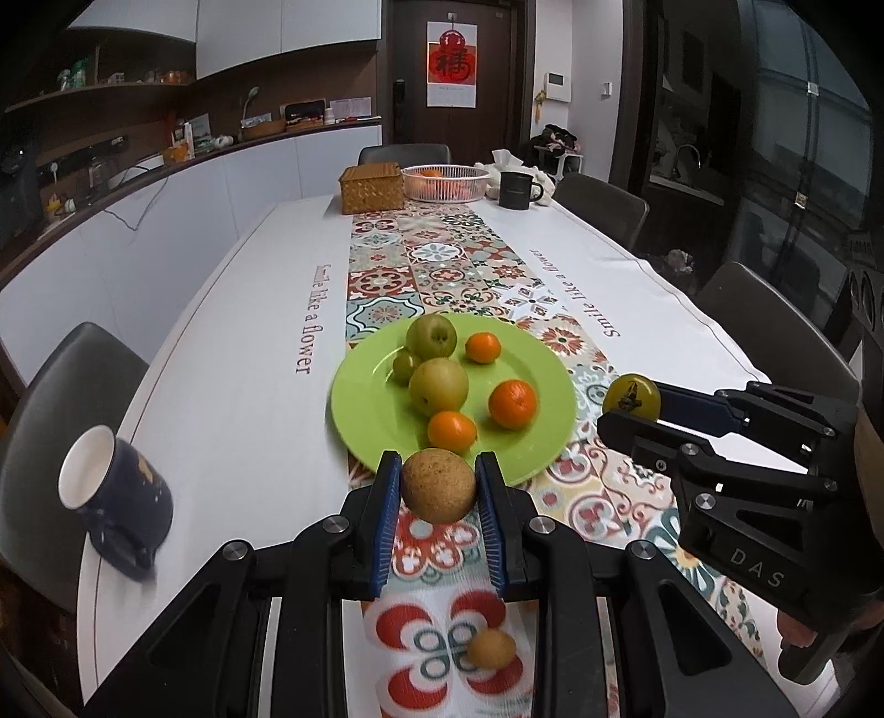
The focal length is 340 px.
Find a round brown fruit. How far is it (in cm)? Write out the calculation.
Position in the image: (438, 493)
Opposite edges: (401, 486), (476, 486)
Span in the image = 476 - 401 = 75 px
True span: about 2.4 cm
Distance = focal length * true span / span in the image = 340 * 2.4 / 75 = 10.9 cm
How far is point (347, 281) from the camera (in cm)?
48.7
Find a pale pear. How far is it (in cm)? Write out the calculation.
Position in the image: (438, 385)
Opposite edges: (408, 392), (468, 380)
Span in the image = sqrt((468 - 408)^2 + (392 - 380)^2) = 61 px
True span: about 5.0 cm
Distance = focal length * true span / span in the image = 340 * 5.0 / 61 = 27.9 cm
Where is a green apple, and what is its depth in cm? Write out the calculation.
Position in the image: (432, 336)
Opposite edges: (405, 341), (456, 332)
Span in the image = sqrt((456 - 405)^2 + (341 - 332)^2) = 52 px
True span: about 5.0 cm
Distance = focal length * true span / span in the image = 340 * 5.0 / 52 = 32.7 cm
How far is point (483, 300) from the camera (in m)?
0.446
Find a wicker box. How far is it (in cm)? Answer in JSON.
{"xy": [372, 188], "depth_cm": 72.5}
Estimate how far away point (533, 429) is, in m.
0.271
